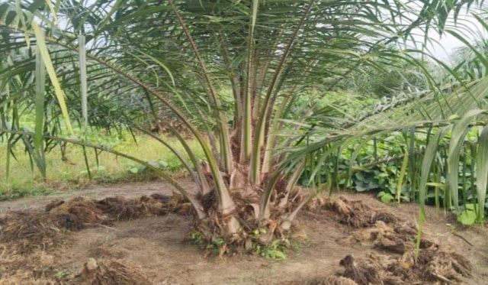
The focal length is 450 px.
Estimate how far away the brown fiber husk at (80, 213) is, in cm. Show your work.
Edge pixels: (46, 206), (107, 219)
Physical size ≈ 42.1 cm
Apparent size = √((107 - 46)² + (219 - 206)²) = 62 px
Distance from the camera = focal length × physical size / apparent size = 450 × 42.1 / 62 = 305.6 cm
